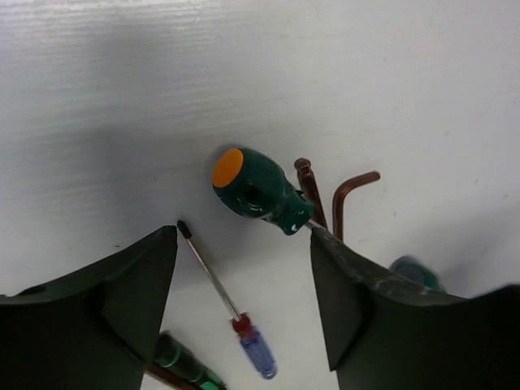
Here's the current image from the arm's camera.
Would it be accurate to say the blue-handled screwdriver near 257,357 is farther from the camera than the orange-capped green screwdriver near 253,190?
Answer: Yes.
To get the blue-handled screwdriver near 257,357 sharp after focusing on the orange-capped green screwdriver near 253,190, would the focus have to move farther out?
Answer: Yes.
